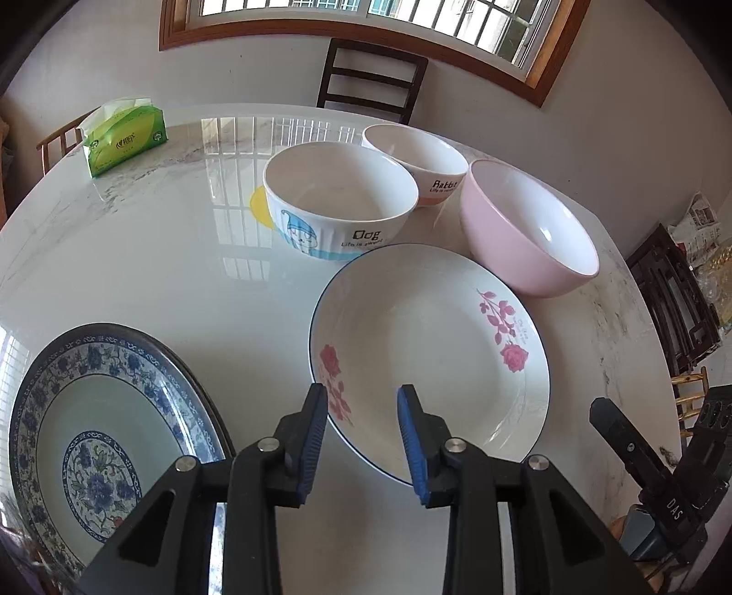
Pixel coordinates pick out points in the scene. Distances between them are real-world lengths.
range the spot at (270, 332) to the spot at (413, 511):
15 cm
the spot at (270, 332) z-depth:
18 cm
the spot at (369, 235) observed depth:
17 cm
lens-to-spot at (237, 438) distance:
14 cm
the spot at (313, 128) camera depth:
36 cm
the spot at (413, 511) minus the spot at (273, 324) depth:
-5 cm
